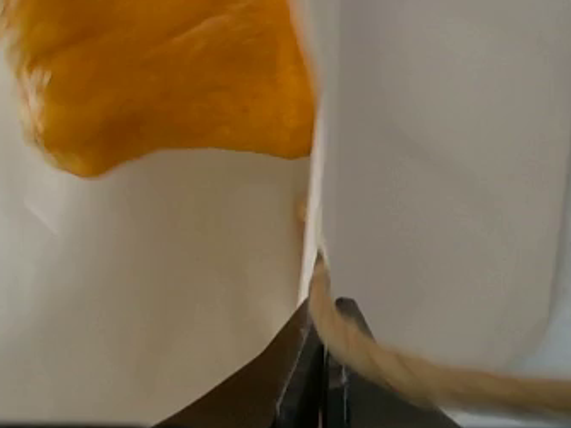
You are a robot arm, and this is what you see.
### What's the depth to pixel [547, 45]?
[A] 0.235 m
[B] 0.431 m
[A] 0.235 m

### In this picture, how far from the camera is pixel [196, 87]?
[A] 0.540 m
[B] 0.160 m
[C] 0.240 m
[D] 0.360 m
[B] 0.160 m

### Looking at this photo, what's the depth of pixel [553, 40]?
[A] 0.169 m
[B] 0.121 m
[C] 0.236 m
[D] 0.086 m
[C] 0.236 m

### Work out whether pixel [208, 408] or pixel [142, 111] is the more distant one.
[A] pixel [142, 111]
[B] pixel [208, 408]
[A] pixel [142, 111]

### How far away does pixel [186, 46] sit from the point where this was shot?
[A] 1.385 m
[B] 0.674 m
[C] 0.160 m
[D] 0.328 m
[C] 0.160 m

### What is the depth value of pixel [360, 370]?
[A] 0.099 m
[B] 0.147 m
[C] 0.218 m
[A] 0.099 m

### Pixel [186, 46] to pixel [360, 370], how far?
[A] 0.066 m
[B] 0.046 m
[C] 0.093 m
[C] 0.093 m

